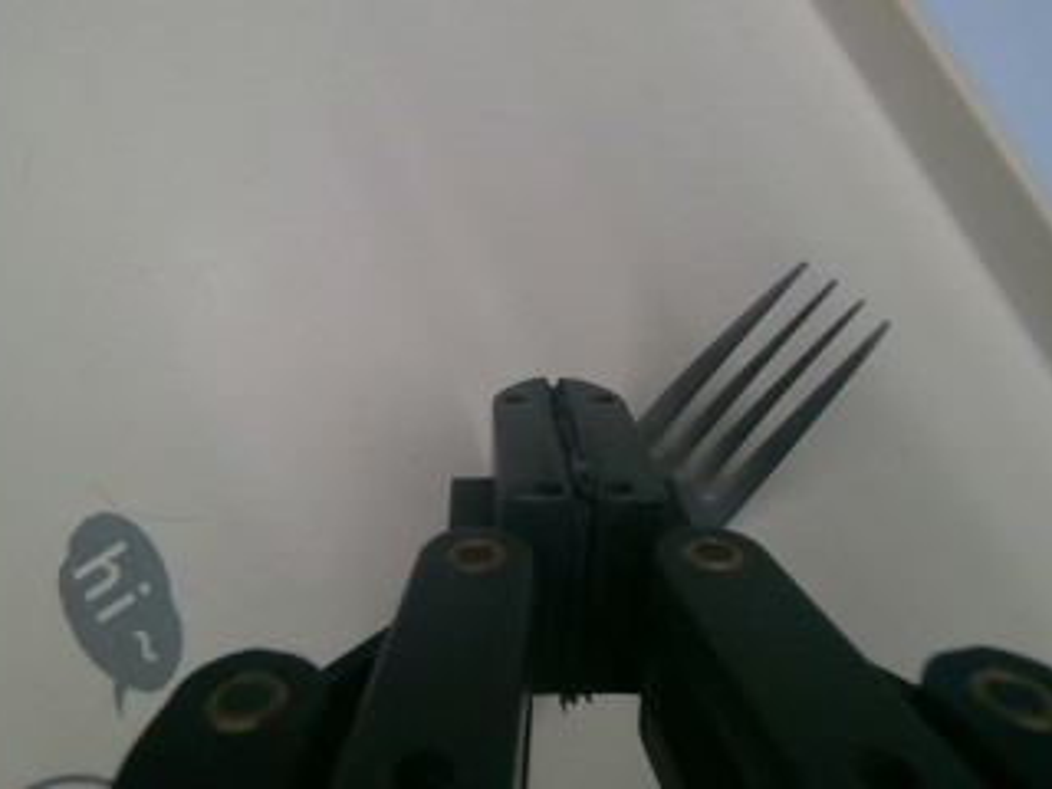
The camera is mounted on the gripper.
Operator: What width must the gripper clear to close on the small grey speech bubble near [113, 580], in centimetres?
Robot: 1.8cm.
